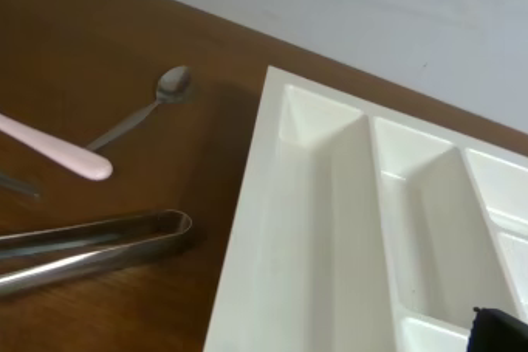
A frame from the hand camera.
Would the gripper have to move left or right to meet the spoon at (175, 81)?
left
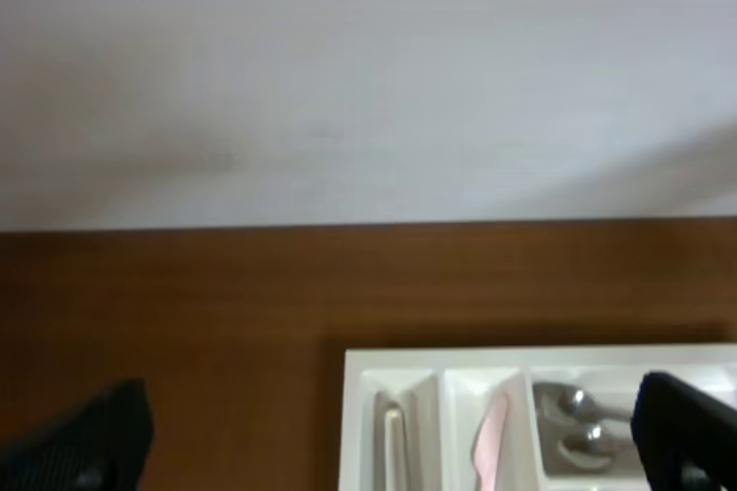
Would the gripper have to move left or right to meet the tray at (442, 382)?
right
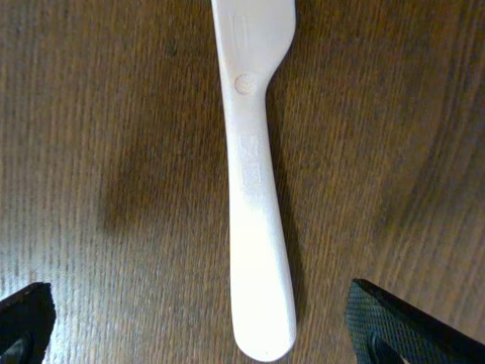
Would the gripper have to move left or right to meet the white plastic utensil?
right
